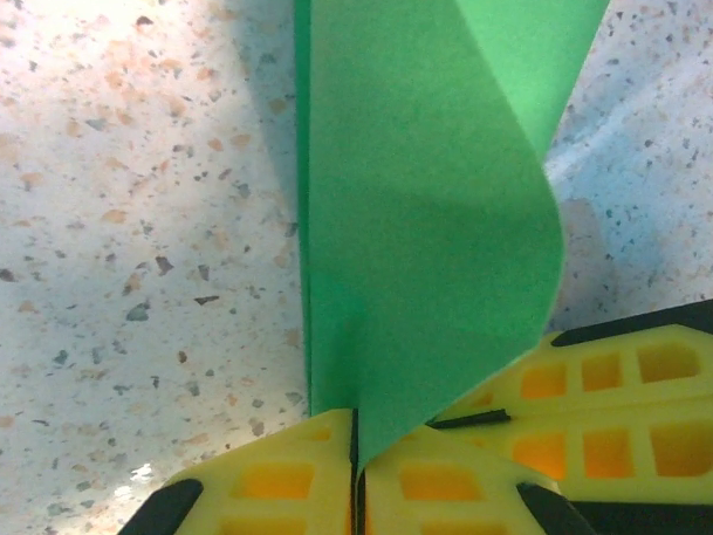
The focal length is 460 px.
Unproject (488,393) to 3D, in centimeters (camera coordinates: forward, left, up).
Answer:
(10.5, -3.1, -2.9)

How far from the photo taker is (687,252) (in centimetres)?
13.5

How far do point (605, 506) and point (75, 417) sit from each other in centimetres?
9.3

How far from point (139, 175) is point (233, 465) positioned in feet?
0.164

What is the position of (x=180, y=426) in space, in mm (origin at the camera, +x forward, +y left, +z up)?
(90, 35, -32)

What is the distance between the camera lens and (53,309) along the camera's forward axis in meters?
0.077

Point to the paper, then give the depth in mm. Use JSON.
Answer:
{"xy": [423, 196], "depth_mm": 60}

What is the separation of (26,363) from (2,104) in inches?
1.67

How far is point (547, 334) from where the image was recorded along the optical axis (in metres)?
0.121

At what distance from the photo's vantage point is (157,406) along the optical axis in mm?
87

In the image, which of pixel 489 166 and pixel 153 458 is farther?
pixel 153 458

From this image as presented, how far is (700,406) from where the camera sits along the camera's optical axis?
3.07 inches

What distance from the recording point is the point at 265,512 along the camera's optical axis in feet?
0.189

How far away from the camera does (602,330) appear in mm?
104

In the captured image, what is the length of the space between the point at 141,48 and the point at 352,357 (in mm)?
63

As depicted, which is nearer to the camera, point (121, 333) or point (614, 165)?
point (121, 333)

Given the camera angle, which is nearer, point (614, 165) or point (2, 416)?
point (2, 416)

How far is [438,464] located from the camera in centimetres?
7.0
